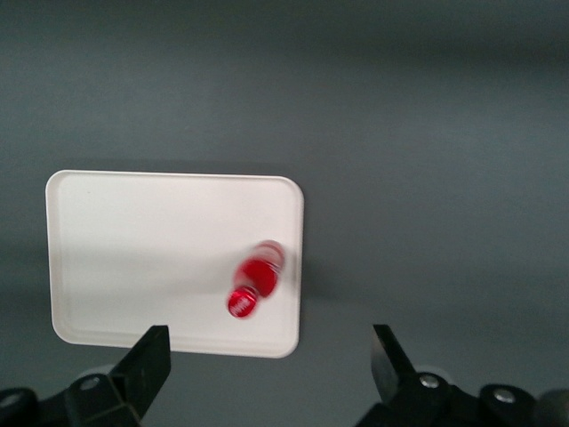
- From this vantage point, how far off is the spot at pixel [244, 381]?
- It's roughly 0.523 meters from the lens.
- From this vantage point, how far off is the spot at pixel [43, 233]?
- It's roughly 0.511 meters from the lens.
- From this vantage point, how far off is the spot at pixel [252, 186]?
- It's roughly 0.486 meters from the lens.
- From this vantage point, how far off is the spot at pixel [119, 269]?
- It's roughly 0.510 meters from the lens.
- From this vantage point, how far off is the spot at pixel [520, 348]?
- It's roughly 0.495 meters from the lens.
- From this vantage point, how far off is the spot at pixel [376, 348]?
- It's roughly 0.129 meters from the lens.
